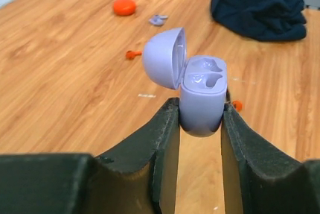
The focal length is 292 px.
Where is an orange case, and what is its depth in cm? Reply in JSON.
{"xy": [124, 7], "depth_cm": 60.6}
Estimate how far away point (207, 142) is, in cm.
38.3
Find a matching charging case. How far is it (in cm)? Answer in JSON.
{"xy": [199, 85], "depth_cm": 12.3}
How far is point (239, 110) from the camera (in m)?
0.423
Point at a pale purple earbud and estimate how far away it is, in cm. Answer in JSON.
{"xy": [157, 19], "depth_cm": 59.6}
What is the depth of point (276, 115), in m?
0.422
